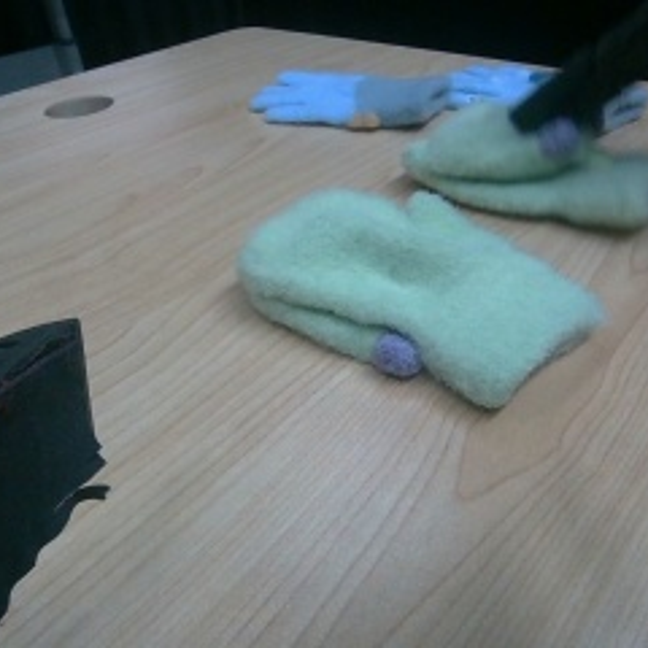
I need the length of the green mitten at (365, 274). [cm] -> 10.3 centimeters
